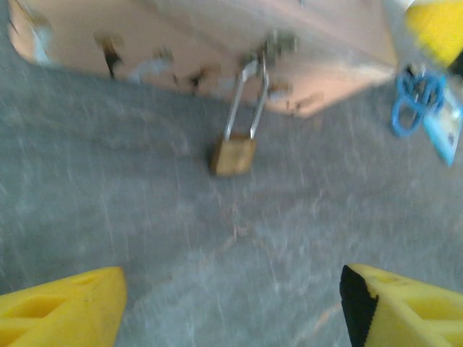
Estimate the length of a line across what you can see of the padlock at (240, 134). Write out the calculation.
Actual size ~ 7.7 cm
Endpoints: (227, 175), (265, 60)
Size in pixels = sqrt((265 - 227)**2 + (175 - 60)**2) = 121 px
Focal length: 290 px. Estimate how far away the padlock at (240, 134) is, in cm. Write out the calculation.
Distance = focal length * actual size / size in pixels = 290 * 7.7 / 121 = 18.5 cm
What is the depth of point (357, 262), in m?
0.271
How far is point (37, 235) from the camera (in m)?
0.133
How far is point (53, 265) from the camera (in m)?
0.134
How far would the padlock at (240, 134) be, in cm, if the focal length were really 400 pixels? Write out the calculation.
Distance = focal length * actual size / size in pixels = 400 * 7.7 / 121 = 25.5 cm
